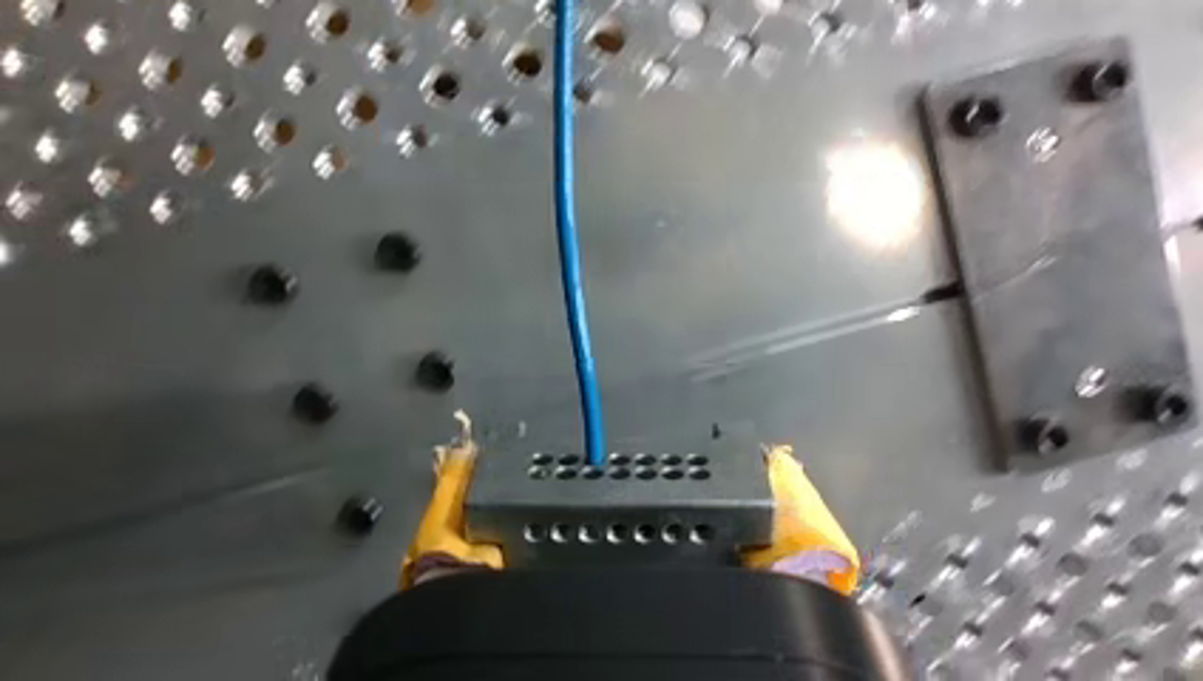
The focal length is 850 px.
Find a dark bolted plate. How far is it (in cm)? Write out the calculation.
Position in the image: (1056, 256)
Endpoints: (1023, 59), (1098, 452)
Span in pixels = sqrt((1098 - 1023)^2 + (452 - 59)^2) = 400 px
Physical span ≈ 9.8 cm
Depth = focal length * physical span / span in pixels = 850 * 9.8 / 400 = 20.8 cm
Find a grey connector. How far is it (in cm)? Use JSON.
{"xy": [617, 503], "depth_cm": 10.8}
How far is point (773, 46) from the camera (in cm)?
20.0
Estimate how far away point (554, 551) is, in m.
0.110
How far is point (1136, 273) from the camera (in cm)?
20.8
